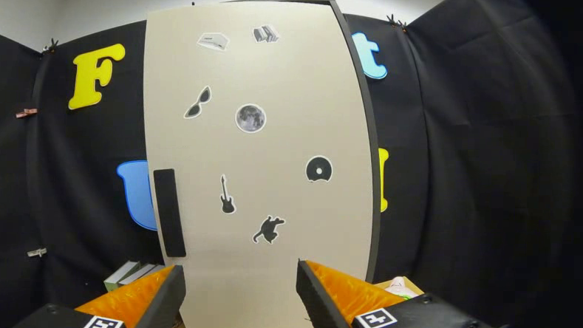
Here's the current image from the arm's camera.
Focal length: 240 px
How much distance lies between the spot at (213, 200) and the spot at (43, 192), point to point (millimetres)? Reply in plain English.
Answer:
About 946 millimetres, straight-line.
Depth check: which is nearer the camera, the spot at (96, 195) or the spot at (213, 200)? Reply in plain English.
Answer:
Going with the spot at (213, 200).
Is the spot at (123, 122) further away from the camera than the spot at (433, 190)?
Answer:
Nope.
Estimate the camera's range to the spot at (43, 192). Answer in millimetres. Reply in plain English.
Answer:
Its depth is about 606 millimetres.
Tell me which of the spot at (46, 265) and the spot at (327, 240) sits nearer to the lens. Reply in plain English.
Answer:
The spot at (327, 240) is closer to the camera.
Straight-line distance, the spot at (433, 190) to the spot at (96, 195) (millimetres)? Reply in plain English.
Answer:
approx 1483 millimetres
